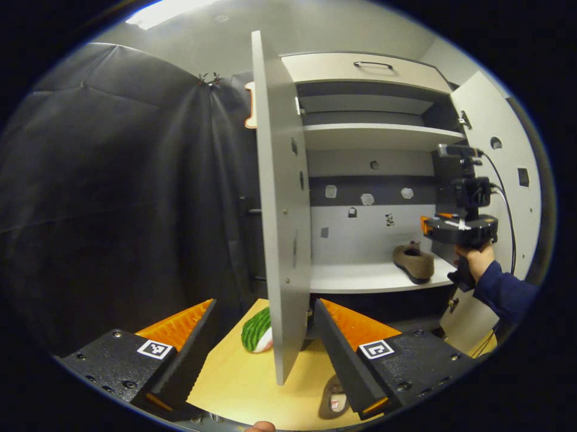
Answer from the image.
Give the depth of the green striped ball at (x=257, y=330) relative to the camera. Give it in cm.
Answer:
61 centimeters
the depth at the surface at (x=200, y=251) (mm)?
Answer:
809 millimeters
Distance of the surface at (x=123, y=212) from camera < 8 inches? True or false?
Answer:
False
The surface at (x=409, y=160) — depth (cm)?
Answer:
56 centimeters
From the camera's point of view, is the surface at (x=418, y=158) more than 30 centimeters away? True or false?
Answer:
True
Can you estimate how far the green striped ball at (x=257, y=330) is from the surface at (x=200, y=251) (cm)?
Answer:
47 centimeters
